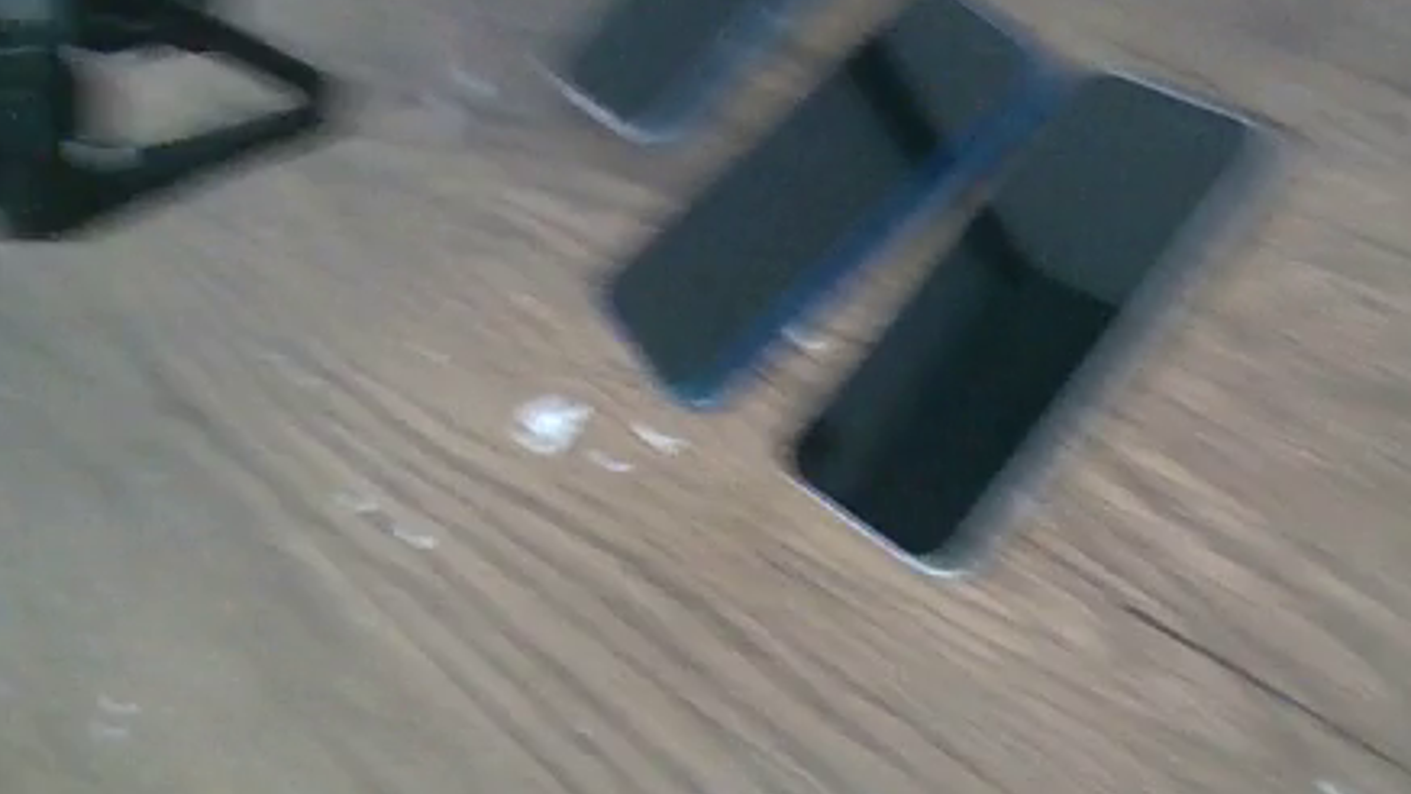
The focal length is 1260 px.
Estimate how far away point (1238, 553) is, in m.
0.299
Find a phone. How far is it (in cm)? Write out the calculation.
Location: (1067, 266)
Endpoints: (861, 528), (1186, 98)
Size in the image = sqrt((1186 - 861)**2 + (528 - 98)**2) = 539 px
Physical size ~ 14.6 cm
Distance from the camera = focal length * physical size / size in the image = 1260 * 14.6 / 539 = 34.1 cm
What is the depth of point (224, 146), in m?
0.307
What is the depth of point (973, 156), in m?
0.366
